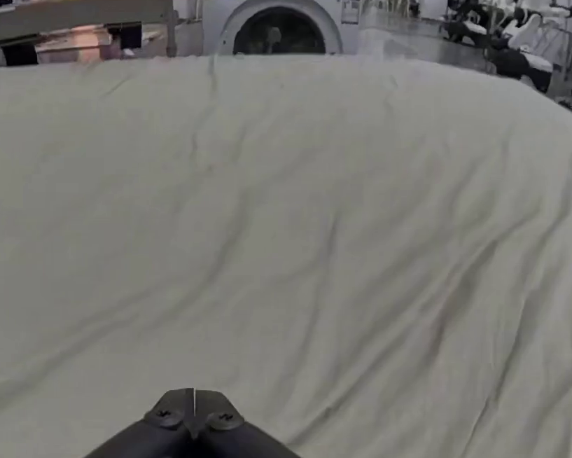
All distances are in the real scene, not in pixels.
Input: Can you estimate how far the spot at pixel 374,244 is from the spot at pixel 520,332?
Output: About 0.14 m.
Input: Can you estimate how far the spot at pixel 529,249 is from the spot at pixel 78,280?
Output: About 0.39 m.
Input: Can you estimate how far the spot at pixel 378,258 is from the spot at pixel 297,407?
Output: About 0.15 m.
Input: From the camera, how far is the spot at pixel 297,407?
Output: Its depth is about 0.21 m.
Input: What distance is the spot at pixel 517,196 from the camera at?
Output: 0.42 m from the camera.
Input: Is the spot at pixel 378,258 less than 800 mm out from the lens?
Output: yes
